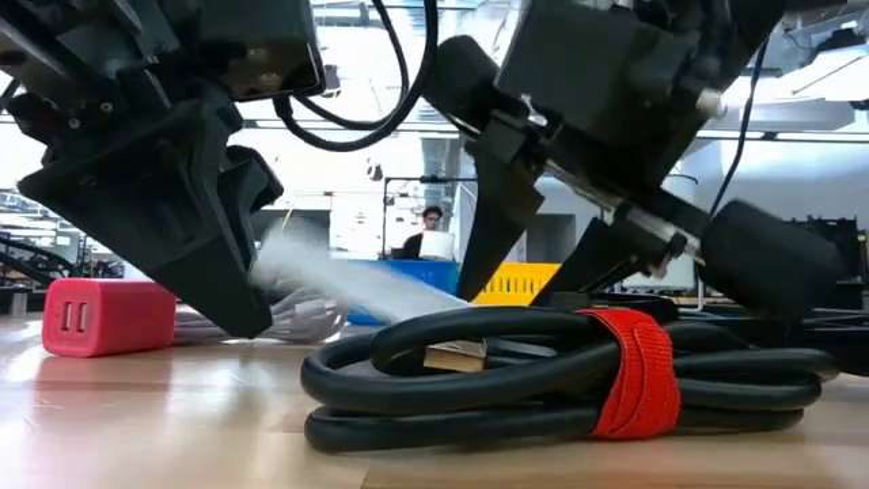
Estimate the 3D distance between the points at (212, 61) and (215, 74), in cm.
0.9
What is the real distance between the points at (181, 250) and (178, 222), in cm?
1.0
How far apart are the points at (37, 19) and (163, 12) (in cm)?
4.9
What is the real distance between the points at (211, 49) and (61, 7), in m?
0.056
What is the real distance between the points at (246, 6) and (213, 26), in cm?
1.4
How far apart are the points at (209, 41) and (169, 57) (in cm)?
1.6
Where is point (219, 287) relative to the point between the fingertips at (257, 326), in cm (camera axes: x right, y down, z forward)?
-0.8, -1.7, -1.4
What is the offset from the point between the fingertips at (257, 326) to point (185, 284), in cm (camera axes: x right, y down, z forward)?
-1.8, -1.8, -1.7
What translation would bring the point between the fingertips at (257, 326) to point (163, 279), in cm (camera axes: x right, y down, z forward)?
-2.5, -2.0, -1.9
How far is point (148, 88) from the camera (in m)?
0.139
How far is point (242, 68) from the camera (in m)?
0.183
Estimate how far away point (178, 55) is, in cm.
15.6
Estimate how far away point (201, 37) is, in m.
0.161
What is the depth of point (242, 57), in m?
0.176
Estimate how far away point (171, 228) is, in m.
0.154
